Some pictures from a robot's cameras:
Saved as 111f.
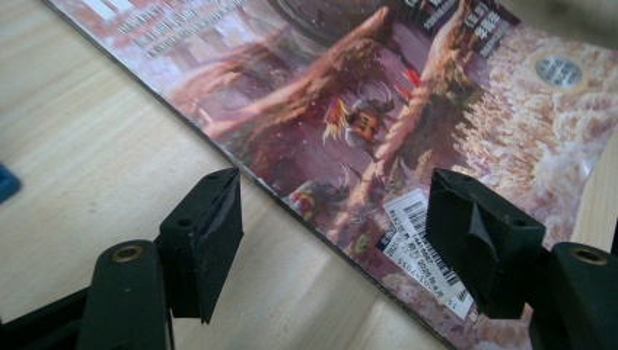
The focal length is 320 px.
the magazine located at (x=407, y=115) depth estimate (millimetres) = 143
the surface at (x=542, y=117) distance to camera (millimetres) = 164
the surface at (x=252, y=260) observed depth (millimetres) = 112
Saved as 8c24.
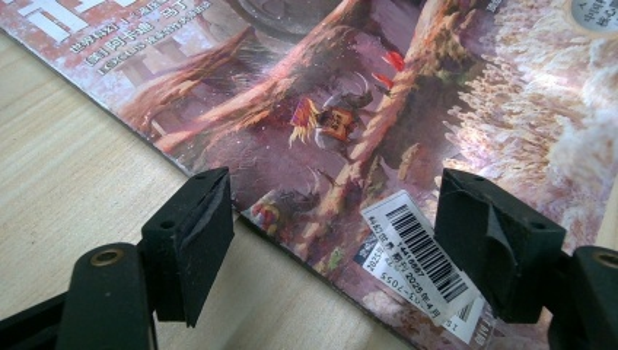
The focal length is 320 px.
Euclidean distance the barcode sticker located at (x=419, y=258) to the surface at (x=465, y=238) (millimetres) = 24
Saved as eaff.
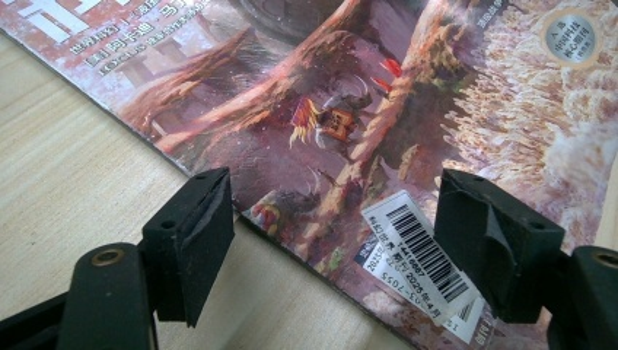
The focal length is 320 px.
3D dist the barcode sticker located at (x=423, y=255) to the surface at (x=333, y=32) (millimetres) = 105
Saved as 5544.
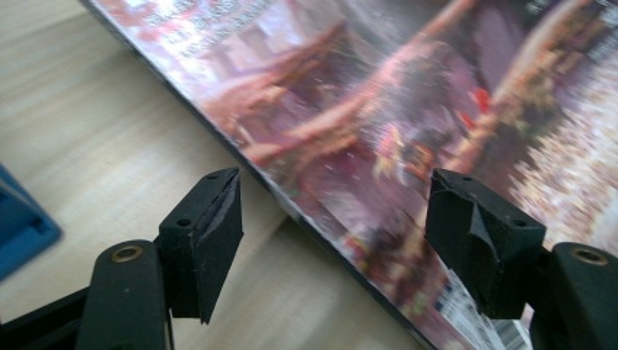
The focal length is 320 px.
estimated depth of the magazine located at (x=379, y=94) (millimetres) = 124
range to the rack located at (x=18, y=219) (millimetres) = 96
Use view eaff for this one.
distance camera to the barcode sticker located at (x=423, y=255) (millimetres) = 101
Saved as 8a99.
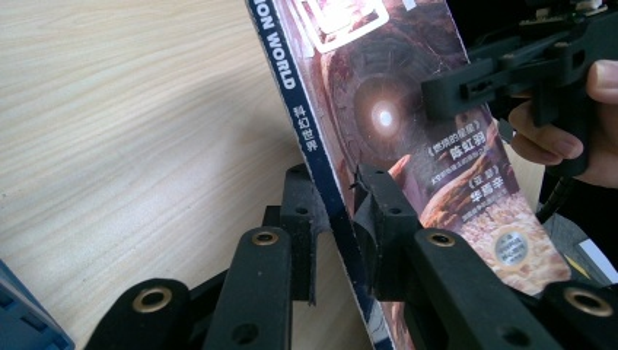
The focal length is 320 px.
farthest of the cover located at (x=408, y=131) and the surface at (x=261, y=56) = surface at (x=261, y=56)
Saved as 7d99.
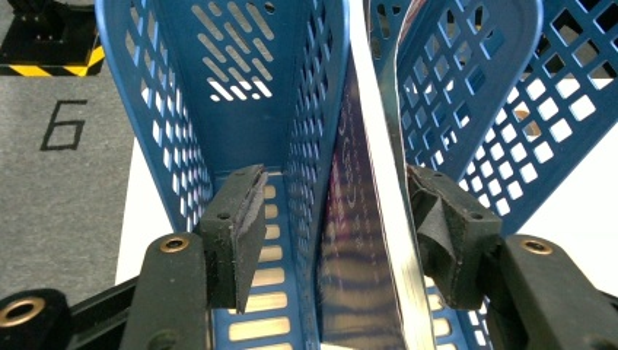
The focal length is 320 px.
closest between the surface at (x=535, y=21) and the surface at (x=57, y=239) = surface at (x=535, y=21)
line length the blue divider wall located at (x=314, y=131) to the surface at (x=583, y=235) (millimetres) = 425
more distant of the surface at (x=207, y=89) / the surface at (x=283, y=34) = surface at (x=207, y=89)
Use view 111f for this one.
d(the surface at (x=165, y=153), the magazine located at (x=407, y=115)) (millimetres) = 104
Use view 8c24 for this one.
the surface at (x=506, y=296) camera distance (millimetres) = 66
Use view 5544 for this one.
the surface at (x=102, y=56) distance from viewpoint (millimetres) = 150
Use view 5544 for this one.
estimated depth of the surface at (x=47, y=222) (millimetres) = 102
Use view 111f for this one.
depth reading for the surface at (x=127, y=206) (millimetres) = 111
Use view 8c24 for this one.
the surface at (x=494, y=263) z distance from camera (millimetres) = 69
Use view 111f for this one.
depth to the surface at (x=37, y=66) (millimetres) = 128
